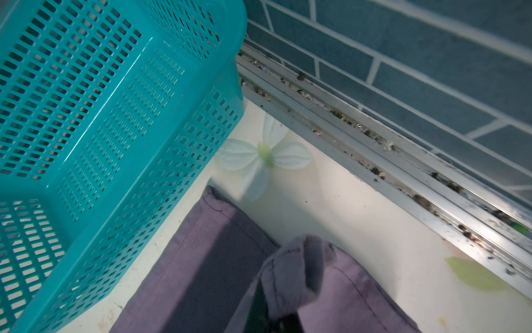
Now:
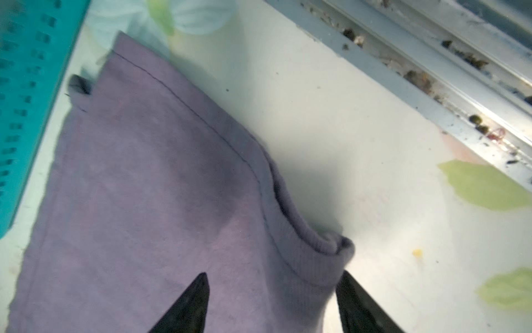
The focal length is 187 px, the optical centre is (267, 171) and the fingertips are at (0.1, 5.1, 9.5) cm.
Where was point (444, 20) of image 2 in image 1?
[430, 163]
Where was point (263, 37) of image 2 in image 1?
[328, 175]
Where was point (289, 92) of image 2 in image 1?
[346, 207]
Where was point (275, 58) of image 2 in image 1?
[336, 186]
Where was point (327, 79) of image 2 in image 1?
[368, 201]
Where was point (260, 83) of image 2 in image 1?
[327, 200]
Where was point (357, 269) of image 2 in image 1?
out of view
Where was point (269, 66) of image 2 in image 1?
[333, 191]
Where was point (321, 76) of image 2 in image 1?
[364, 199]
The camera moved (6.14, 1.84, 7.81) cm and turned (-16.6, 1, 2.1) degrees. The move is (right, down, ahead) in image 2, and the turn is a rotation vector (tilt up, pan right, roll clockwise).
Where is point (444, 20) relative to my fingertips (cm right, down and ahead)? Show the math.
Match in image 1: (430, 163)
Lens distortion: small, but non-square pixels can throw off triangulation
Estimated depth ~ 12.6 cm
Right of the camera ~ 11.9 cm
Down from the camera ~ -9.5 cm
From the fingertips = (right, down, depth) - fingertips = (11.9, -9.5, 12.6) - (0.1, 5.1, 9.5) = (11.8, -14.6, 3.1) cm
Would closing now pinch that exact spot? no
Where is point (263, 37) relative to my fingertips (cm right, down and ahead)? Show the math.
Match in image 1: (328, 175)
Lens distortion: small, but non-square pixels can throw off triangulation
Estimated depth ~ 10.8 cm
Right of the camera ~ -0.3 cm
Down from the camera ~ -7.2 cm
From the fingertips = (right, down, depth) - fingertips = (-0.3, -7.2, 10.8) - (0.1, 5.1, 9.5) = (-0.4, -12.3, 1.3) cm
Would closing now pinch that exact spot? no
